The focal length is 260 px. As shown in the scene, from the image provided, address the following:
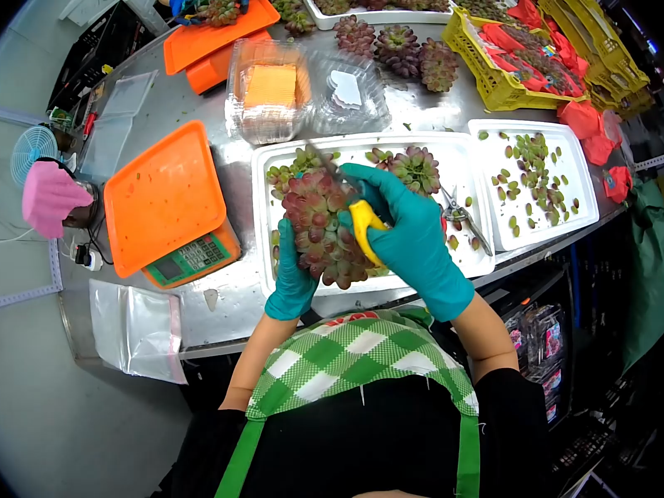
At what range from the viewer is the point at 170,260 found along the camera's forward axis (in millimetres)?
443

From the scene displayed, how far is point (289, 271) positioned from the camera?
0.292 metres

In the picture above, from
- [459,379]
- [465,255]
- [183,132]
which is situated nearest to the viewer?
[459,379]

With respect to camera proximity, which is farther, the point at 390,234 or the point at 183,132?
the point at 183,132

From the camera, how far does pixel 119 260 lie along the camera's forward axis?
40.0cm

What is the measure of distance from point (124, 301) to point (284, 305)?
0.516 m

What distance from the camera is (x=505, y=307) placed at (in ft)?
1.693

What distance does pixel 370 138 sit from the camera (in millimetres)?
460

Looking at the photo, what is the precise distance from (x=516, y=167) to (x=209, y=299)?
31.56 inches

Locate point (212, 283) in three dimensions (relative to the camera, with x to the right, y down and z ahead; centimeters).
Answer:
(-26.4, 7.5, 51.5)

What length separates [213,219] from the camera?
1.300 feet

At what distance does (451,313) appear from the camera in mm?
221

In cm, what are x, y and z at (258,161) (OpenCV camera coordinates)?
(-14.1, -17.2, 46.3)

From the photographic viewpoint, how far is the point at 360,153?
490mm

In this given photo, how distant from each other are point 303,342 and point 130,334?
1.896 ft

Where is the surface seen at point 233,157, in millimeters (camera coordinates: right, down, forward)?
(-221, -209, 520)

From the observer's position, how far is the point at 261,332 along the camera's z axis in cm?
32.3

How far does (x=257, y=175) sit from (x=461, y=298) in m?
0.408

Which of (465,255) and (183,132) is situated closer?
(183,132)

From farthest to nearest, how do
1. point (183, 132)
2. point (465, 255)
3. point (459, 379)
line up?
1. point (465, 255)
2. point (183, 132)
3. point (459, 379)

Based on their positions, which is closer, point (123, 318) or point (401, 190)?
point (401, 190)

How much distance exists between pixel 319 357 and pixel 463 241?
0.414 m

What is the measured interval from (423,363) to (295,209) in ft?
0.615
